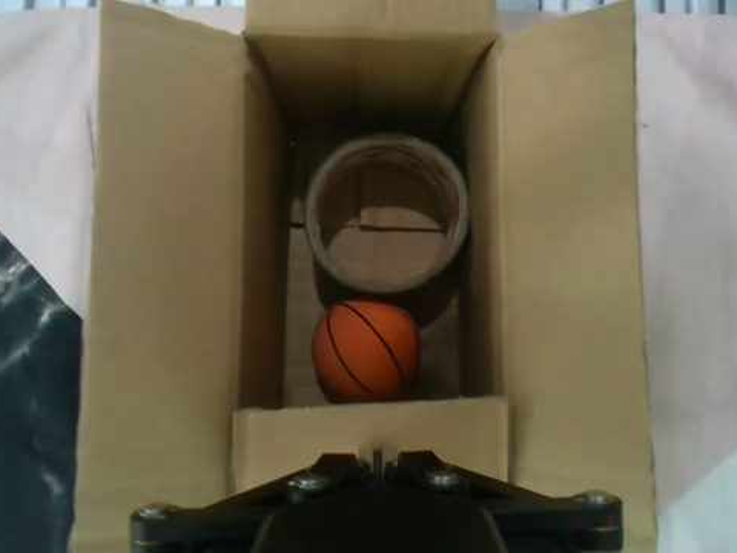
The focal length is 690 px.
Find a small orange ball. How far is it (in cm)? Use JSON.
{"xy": [367, 352], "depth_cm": 35.8}
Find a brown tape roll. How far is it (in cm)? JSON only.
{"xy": [386, 214], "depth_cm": 42.0}
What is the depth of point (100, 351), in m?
0.244
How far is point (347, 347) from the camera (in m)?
0.359
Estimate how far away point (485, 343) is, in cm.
30.2
